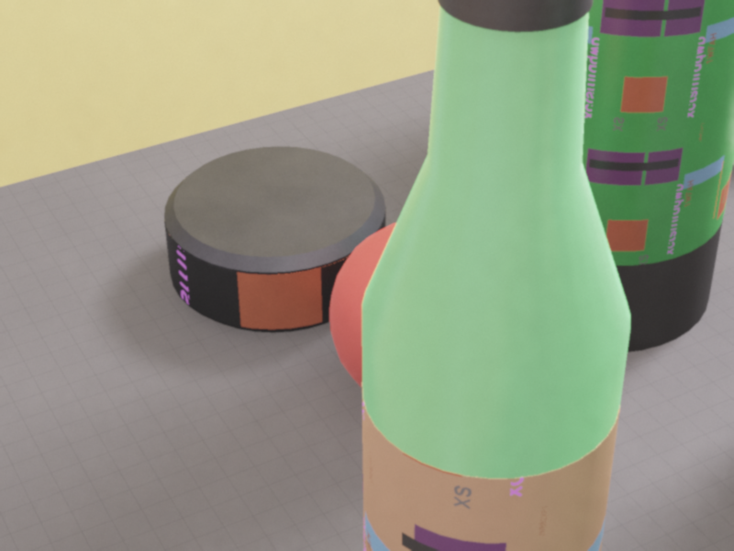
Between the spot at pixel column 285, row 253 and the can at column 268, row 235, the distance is 1.3 centimeters.
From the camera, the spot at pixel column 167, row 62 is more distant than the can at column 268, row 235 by 37.5 centimeters.
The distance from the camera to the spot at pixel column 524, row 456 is 30.4 centimeters.
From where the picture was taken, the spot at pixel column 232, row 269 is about 51.2 centimeters away.
